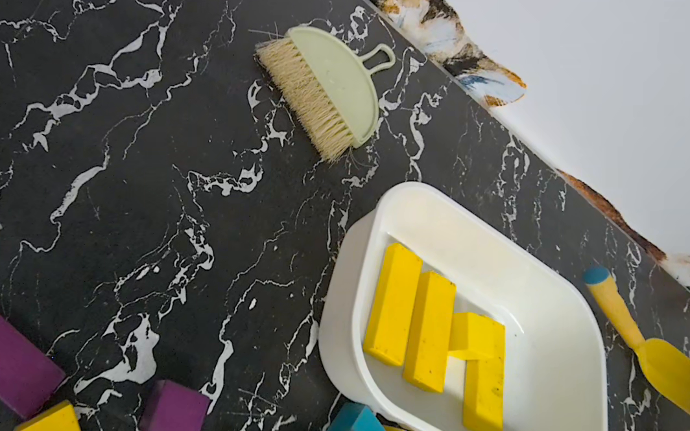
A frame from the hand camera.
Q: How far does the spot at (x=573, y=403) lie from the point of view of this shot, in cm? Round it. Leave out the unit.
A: 40
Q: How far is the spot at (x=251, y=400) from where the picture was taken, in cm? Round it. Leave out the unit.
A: 29
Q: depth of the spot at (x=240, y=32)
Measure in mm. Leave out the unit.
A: 382
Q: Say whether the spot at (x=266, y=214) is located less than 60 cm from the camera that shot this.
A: Yes
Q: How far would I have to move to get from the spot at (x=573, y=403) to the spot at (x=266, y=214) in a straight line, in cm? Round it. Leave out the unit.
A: 29
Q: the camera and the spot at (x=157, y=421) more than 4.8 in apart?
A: Yes
